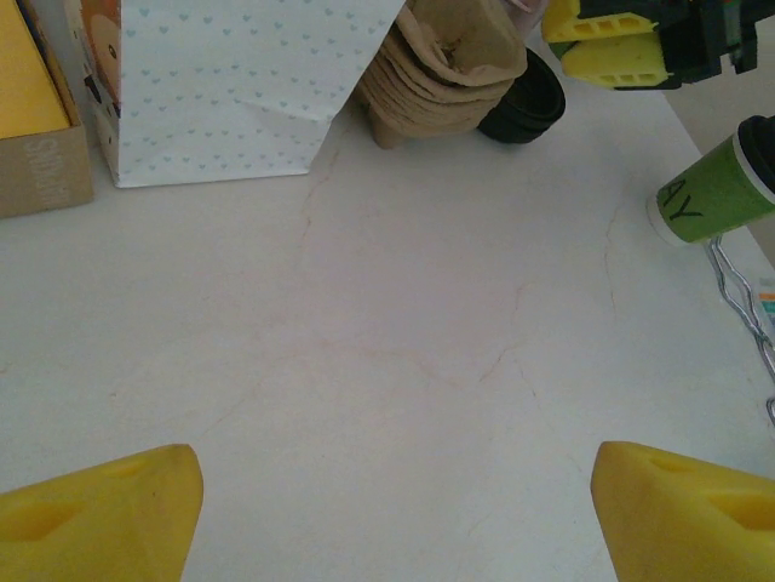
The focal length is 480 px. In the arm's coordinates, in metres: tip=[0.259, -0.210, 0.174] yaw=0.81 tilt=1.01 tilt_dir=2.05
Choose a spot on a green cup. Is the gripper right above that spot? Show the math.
Green cup: pixel (724, 193)
Where the gripper would land: (241, 508)
Offset right in the image ≈ 0.362 m
Offset up in the image ≈ 0.252 m
Image right, in the arm's axes = (cos(yaw), sin(yaw)) = (cos(0.81), sin(0.81)) = (0.689, 0.724)
Image up, in the arm's axes = (-sin(yaw), cos(yaw)) = (-0.724, 0.689)
Move = offset right × image right + offset up × image up = 0.362 × (0.689, 0.724) + 0.252 × (-0.724, 0.689) = (0.067, 0.436) m
Goal = tip + move = (0.259, -0.210) + (0.067, 0.436) = (0.326, 0.226) m
Length of the move = √(0.067² + 0.436²) = 0.441 m
Lined up (within 0.02 m)? 0.441 ≥ 0.02, so no
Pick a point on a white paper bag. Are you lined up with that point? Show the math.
White paper bag: pixel (227, 90)
Where the gripper would land: (241, 508)
Offset right in the image ≈ -0.045 m
Offset up in the image ≈ 0.173 m
Image right, in the arm's axes = (cos(yaw), sin(yaw)) = (cos(0.81), sin(0.81)) = (0.689, 0.724)
Image up, in the arm's axes = (-sin(yaw), cos(yaw)) = (-0.724, 0.689)
Move = offset right × image right + offset up × image up = -0.045 × (0.689, 0.724) + 0.173 × (-0.724, 0.689) = (-0.156, 0.087) m
Goal = tip + move = (0.259, -0.210) + (-0.156, 0.087) = (0.103, -0.123) m
Length of the move = √((-0.156)² + 0.087²) = 0.179 m
Lined up (within 0.02 m)? 0.179 ≥ 0.02, so no
